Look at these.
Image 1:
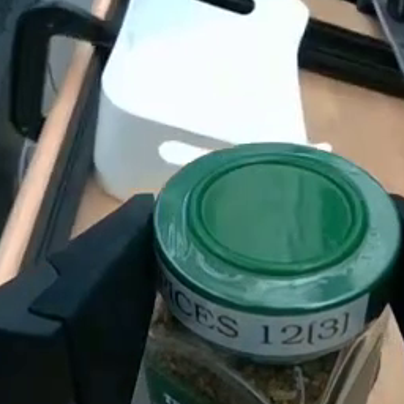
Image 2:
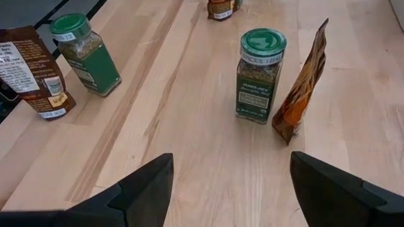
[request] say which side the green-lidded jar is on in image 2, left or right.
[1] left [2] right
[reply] 1
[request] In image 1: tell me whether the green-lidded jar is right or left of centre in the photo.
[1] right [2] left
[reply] 1
